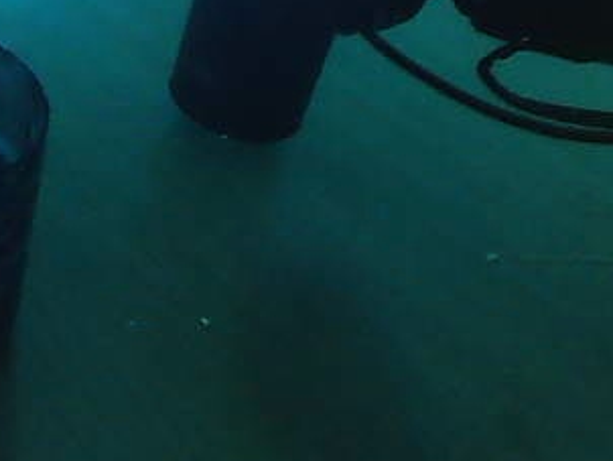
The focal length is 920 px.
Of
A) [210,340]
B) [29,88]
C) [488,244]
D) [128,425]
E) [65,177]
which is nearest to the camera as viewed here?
[29,88]

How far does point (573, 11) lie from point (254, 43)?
0.127 metres

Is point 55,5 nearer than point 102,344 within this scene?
No

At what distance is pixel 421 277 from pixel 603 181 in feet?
0.503

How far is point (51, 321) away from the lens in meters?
0.321

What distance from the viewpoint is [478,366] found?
371mm

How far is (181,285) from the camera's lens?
352 mm

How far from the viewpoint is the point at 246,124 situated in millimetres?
407

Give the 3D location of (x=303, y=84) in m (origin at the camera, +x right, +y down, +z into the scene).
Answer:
(-0.001, -0.063, 0.398)

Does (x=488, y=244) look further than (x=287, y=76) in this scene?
Yes

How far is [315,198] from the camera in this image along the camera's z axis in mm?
413

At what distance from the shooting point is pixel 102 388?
1.015ft

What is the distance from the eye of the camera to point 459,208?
440 millimetres

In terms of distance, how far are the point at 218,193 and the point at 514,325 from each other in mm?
138

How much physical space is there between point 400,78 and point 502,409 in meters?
0.213

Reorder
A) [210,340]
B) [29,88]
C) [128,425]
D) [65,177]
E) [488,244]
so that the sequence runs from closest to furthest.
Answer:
[29,88] < [128,425] < [210,340] < [65,177] < [488,244]

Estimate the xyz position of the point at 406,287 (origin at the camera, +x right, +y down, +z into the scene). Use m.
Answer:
(0.042, 0.024, 0.391)

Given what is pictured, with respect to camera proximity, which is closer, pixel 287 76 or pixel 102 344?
pixel 102 344

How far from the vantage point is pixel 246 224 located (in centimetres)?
38.6

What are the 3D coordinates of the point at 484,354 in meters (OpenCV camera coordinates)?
(0.072, 0.050, 0.378)

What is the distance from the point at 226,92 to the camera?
0.394 m

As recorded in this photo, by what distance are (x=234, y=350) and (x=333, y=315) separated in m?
0.048

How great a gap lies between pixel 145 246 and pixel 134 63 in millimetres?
120
